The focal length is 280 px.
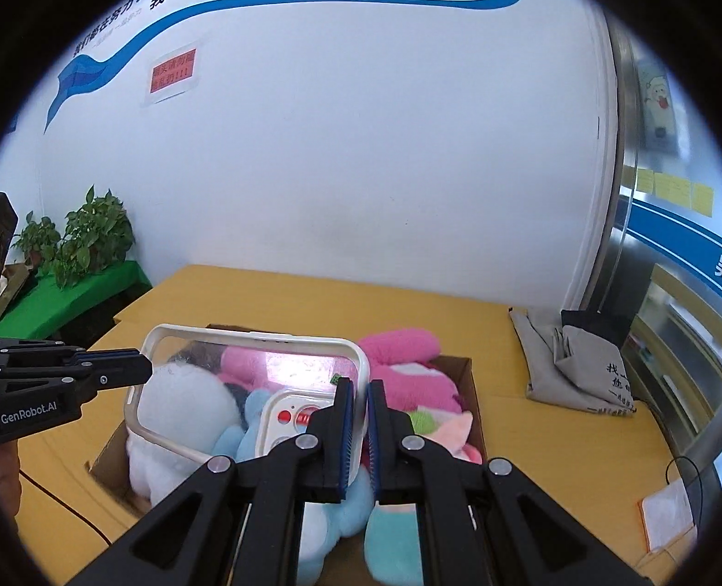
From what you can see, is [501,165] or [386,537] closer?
[386,537]

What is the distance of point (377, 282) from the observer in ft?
2.75

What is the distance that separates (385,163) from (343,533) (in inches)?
29.57

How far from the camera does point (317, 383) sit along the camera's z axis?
13.0cm

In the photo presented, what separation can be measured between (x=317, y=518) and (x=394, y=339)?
0.848 feet

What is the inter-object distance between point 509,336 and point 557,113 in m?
0.64

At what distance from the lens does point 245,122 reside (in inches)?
26.48

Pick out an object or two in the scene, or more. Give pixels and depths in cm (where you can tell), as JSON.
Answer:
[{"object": "box", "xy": [455, 365], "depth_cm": 41.6}, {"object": "phone case", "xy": [248, 379]}, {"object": "folded grey bag", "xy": [575, 365], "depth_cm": 43.0}]

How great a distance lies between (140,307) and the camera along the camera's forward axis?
63.4 cm

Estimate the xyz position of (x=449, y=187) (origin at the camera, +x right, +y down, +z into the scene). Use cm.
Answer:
(23.0, -27.8, 68.2)

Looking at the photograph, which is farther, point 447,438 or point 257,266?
point 257,266

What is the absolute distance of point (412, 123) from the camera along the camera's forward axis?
0.62 meters

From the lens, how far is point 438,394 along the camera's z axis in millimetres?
301

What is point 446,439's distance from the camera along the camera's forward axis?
21.8cm

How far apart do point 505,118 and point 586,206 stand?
349 mm

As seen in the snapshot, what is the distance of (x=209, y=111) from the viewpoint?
660 millimetres

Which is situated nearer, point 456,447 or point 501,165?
point 456,447

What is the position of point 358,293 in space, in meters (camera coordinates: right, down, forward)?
(-0.006, 0.002, 0.779)
